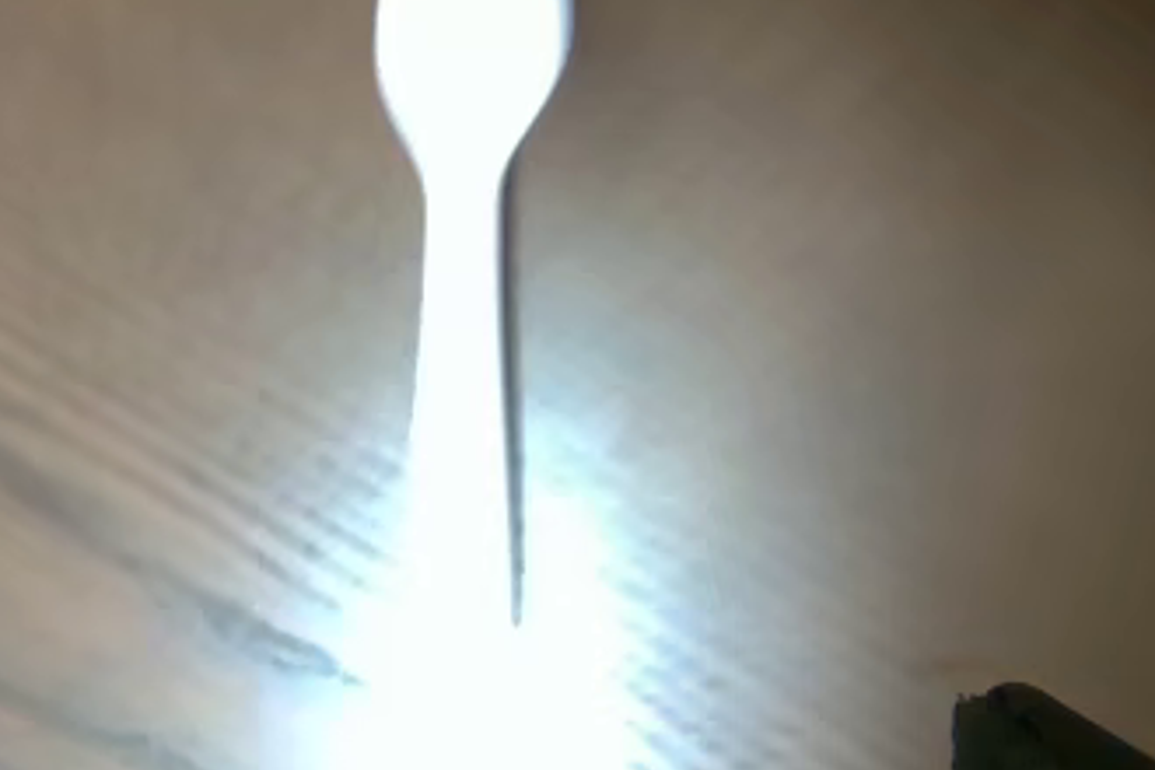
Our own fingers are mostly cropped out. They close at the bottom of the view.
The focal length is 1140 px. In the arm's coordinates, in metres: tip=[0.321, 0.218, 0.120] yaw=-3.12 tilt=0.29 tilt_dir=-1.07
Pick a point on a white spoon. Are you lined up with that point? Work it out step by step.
White spoon: pixel (470, 12)
Where the gripper would land: (576, 389)
Gap right in the picture ≈ -0.019 m
Gap up in the picture ≈ 0.070 m
Picture right, in the arm's axes = (cos(yaw), sin(yaw)) = (cos(-3.12), sin(-3.12)) = (-1.000, -0.022)
Picture up, in the arm's axes = (-sin(yaw), cos(yaw)) = (0.022, -1.000)
Move = gap right * picture right + gap up * picture up = -0.019 * (-1.000, -0.022) + 0.070 * (0.022, -1.000) = (0.021, -0.070) m
Goal = tip + move = (0.321, 0.218) + (0.021, -0.070) = (0.342, 0.148) m
Length of the move = sqrt(0.021^2 + (-0.070)^2) = 0.073 m
Lined up (within 0.02 m)? 0.073 >= 0.02, so no
